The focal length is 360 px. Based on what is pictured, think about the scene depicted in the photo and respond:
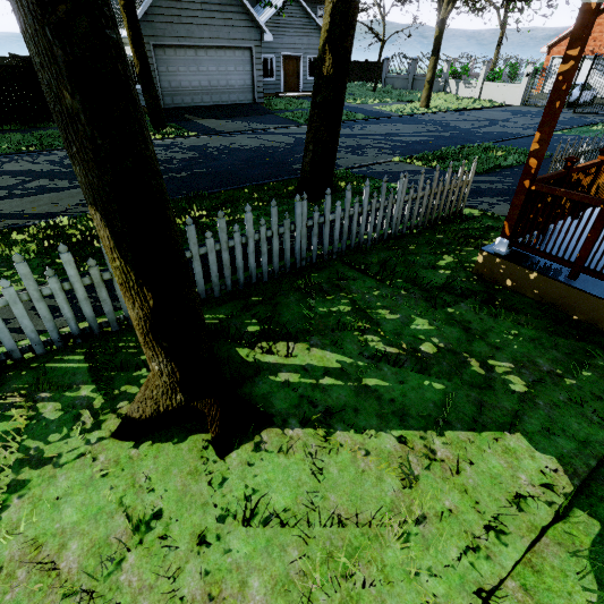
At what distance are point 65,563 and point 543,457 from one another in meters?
3.39

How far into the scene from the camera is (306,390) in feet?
11.0

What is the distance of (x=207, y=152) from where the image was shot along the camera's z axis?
12.4 metres

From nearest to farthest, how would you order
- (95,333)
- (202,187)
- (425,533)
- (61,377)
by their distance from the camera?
(425,533) < (61,377) < (95,333) < (202,187)

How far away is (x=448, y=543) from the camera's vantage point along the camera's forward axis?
225 cm

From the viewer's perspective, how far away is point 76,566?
2.15m

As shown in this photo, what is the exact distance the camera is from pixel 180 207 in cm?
758

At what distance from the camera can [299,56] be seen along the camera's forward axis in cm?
2547

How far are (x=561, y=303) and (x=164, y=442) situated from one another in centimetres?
465

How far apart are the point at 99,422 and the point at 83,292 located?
145 centimetres

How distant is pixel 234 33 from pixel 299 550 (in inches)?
851

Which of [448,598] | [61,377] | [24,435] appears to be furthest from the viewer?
[61,377]

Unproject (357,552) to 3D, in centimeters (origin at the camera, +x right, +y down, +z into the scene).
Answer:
(35, 157, 221)

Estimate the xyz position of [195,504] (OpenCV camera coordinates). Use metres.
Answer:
(-0.73, 1.40, 2.46)

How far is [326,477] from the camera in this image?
2626mm

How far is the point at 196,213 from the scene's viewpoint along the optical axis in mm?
7369

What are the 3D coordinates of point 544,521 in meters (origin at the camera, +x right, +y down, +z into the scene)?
(1.62, 1.47, 2.36)

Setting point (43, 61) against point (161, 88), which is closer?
point (43, 61)

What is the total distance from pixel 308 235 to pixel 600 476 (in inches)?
199

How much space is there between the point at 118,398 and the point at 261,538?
1842mm

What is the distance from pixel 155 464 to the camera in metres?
2.72

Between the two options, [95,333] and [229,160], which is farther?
[229,160]

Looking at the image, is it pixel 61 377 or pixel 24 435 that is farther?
pixel 61 377
